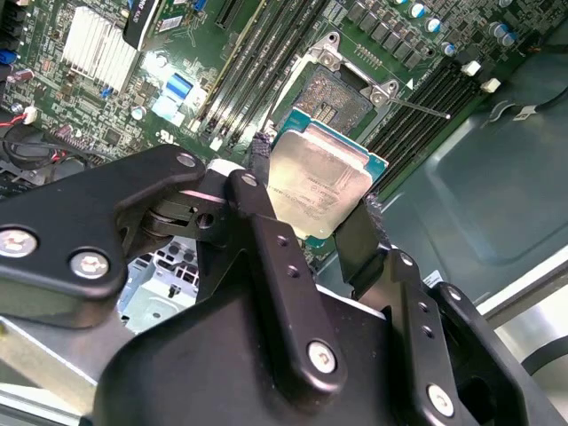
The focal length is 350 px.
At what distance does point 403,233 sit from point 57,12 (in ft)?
0.959

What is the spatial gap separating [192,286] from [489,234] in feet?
0.693

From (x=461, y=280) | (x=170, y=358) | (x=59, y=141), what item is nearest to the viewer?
(x=170, y=358)

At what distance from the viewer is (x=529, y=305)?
0.540 feet

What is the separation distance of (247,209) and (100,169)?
37 mm

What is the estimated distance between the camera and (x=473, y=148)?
0.251m

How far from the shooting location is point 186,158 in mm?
105

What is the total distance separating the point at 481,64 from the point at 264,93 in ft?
0.501

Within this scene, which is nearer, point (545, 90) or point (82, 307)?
point (82, 307)

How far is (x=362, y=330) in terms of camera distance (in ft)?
0.275

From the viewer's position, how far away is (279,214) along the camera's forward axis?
0.499ft

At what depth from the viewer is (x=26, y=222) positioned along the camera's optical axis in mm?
61

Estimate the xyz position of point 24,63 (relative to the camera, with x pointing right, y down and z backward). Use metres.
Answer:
(-0.192, -0.110, -0.259)

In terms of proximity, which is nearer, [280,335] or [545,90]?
[280,335]

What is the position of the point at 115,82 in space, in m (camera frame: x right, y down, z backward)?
(-0.123, -0.095, -0.259)

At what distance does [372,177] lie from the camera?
14.7 cm

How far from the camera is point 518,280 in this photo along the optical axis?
159mm

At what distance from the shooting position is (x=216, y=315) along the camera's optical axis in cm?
6.7

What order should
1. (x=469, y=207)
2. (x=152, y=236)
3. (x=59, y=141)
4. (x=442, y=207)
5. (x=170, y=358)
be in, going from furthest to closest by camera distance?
(x=59, y=141)
(x=442, y=207)
(x=469, y=207)
(x=152, y=236)
(x=170, y=358)

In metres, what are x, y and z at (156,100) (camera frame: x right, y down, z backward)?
(-0.095, -0.083, -0.265)

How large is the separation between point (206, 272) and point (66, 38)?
242 mm

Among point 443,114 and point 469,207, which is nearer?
point 469,207
